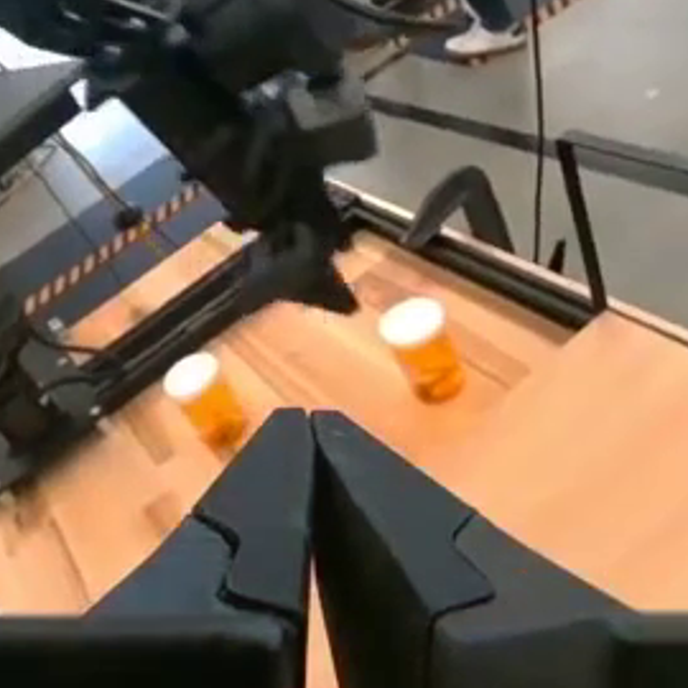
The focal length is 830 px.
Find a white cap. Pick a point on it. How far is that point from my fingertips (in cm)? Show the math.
Where the fingertips would meet: at (317, 439), depth ≈ 10.9 cm
White cap: at (194, 373), depth ≈ 64.8 cm
Forward = object depth − fingertip depth = 64.8 − 10.9 = 53.9 cm
Right of the fingertips ≈ -4.3 cm
Down from the fingertips ≈ 4.0 cm
Straight-line distance = √(forward² + right² + down²) = √(53.9² + (-4.3)² + 4.0²) = 54.2 cm
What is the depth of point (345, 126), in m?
0.472
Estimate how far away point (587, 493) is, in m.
0.443
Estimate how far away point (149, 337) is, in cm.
80.2
